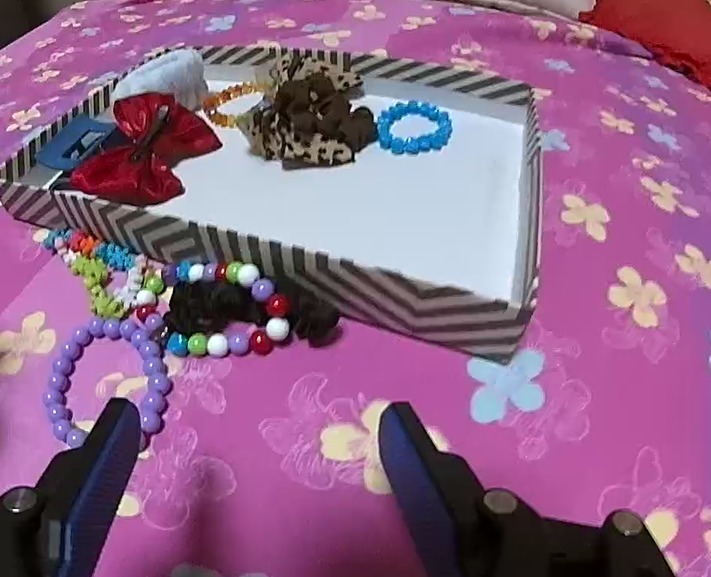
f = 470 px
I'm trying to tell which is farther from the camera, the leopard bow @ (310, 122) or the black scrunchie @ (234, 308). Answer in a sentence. Between the leopard bow @ (310, 122) and the black scrunchie @ (234, 308), the greater distance from the camera belongs to the leopard bow.
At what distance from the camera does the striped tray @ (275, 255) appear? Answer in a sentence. The z-distance from the camera to the striped tray @ (275, 255) is 18.8 centimetres.
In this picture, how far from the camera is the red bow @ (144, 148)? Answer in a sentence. Looking through the camera, the red bow @ (144, 148) is about 26.2 centimetres away.
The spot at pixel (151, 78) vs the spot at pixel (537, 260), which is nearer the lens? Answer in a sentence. Of the spot at pixel (151, 78) and the spot at pixel (537, 260), the lower depth value goes to the spot at pixel (537, 260).
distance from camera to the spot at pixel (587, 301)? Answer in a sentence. The distance between the lens and the spot at pixel (587, 301) is 21.8 centimetres.
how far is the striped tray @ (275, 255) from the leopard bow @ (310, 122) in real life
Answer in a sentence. The distance separating the leopard bow @ (310, 122) and the striped tray @ (275, 255) is roughly 13.7 centimetres.
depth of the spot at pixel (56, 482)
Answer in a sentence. From the lens, the spot at pixel (56, 482) is about 7.1 centimetres away.
